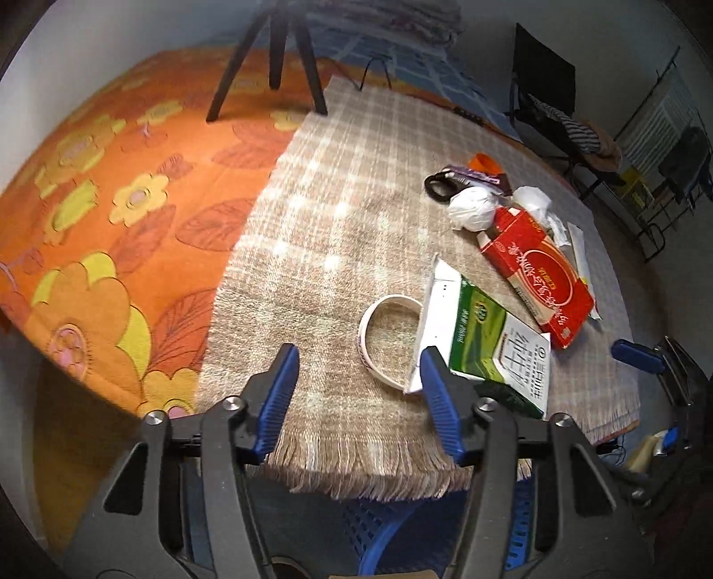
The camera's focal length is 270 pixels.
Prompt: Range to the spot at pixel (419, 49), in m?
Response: 0.86 m

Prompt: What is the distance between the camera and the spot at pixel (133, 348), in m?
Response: 0.13 m

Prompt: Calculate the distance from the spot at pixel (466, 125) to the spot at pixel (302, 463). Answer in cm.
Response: 50 cm

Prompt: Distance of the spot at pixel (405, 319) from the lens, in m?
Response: 0.19 m

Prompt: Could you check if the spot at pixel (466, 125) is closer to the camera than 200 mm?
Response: no

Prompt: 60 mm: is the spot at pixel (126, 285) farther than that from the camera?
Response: yes

